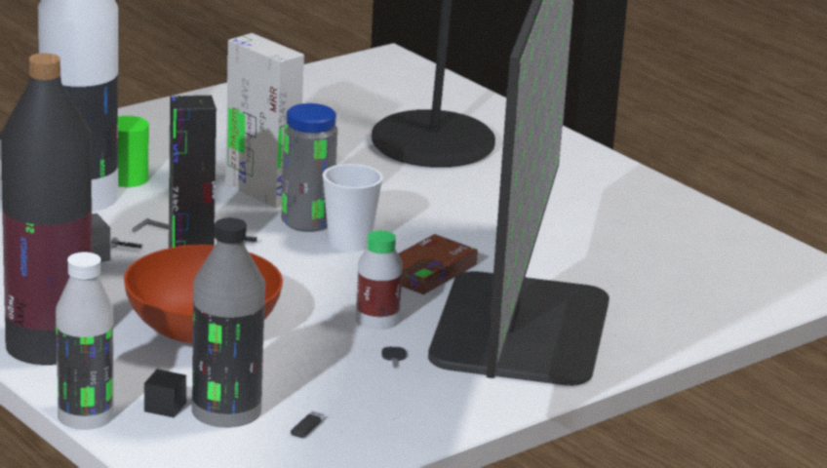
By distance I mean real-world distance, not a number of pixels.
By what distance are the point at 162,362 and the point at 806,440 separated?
79.61 inches

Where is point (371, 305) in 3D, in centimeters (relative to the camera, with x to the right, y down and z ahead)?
(-4.4, 7.5, 245.0)

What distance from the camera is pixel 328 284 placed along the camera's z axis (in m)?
2.552

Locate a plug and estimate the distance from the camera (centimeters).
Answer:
(307, 424), 226.0 centimeters

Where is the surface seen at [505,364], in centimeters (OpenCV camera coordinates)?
(9.3, 13.2, 238.6)

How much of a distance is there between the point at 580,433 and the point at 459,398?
1815 millimetres

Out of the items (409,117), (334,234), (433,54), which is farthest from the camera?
(433,54)

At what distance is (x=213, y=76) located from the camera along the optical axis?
219.32 inches

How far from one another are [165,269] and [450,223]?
38.4 cm

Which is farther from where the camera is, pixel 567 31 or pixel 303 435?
pixel 567 31

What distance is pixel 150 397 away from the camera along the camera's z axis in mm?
2271

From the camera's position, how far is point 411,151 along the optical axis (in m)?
2.850

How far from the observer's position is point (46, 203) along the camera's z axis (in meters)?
2.278

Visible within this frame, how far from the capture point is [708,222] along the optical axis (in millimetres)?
2750

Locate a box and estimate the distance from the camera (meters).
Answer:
[259, 113], 2.696 meters

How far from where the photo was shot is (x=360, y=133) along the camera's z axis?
9.646 ft

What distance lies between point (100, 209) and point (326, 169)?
0.269m

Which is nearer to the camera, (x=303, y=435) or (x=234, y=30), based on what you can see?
(x=303, y=435)

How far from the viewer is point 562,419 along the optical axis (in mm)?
2327
